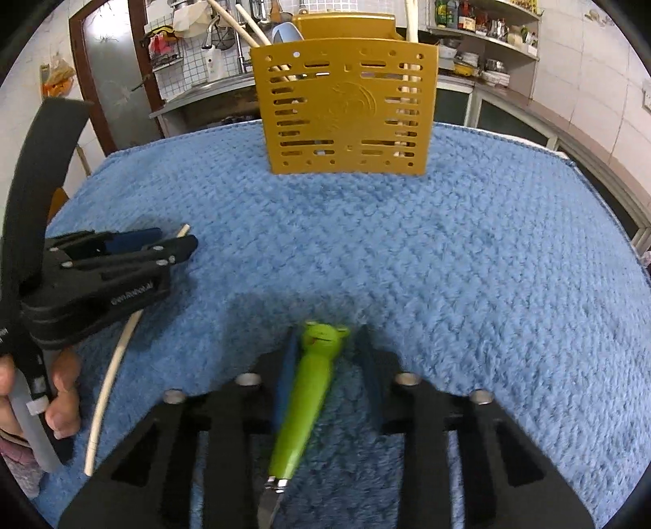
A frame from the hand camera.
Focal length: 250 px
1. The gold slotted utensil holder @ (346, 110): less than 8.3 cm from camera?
no
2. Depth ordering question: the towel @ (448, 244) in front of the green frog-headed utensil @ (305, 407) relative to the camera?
no
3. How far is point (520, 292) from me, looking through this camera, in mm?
roughly 132 mm
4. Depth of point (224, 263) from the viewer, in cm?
roughly 16.3 cm
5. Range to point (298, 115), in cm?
roughly 18.4 cm
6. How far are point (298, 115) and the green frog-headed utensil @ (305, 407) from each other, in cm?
roughly 20.9 cm
